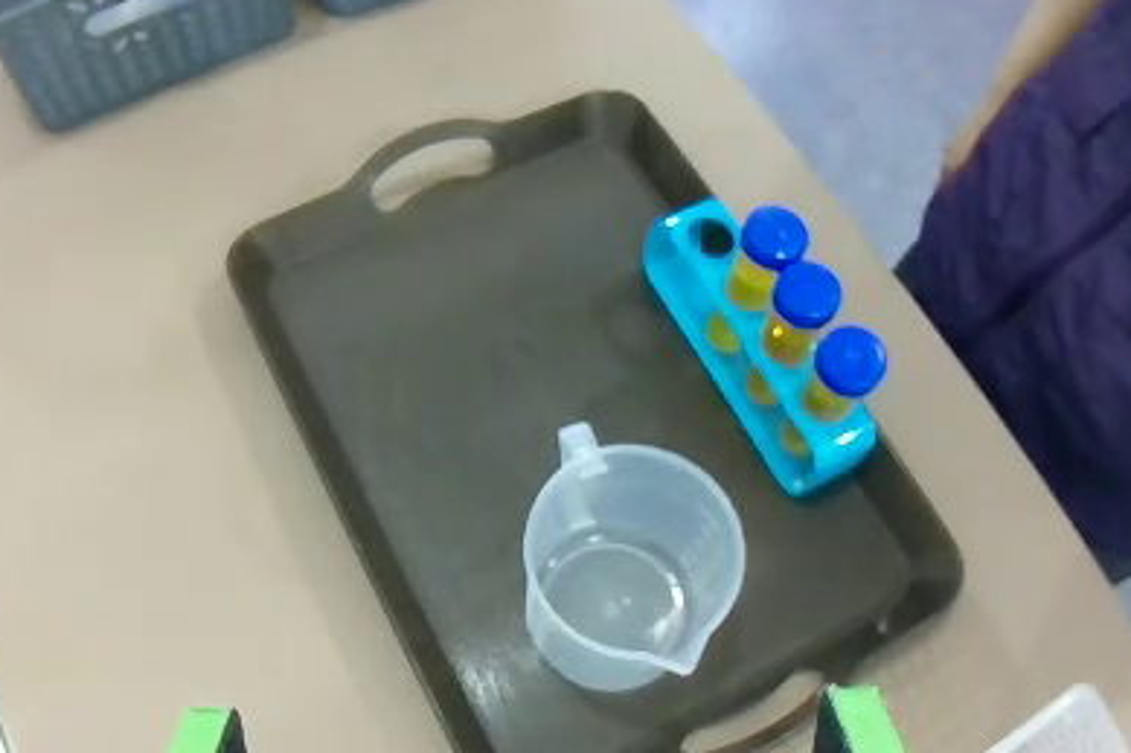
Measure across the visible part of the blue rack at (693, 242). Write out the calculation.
Actual size ≈ 17.3 cm
Opposite edges: (669, 216), (842, 475)
Size in the image = sqrt((842 - 669)^2 + (475 - 216)^2) = 311 px
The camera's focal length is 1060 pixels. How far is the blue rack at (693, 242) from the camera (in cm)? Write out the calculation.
Distance from the camera = focal length * actual size / size in the image = 1060 * 17.3 / 311 = 59.0 cm
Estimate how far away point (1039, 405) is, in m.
0.656
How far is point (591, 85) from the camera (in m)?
0.703
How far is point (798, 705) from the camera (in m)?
0.526
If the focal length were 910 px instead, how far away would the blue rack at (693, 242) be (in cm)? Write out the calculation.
Distance from the camera = focal length * actual size / size in the image = 910 * 17.3 / 311 = 50.6 cm
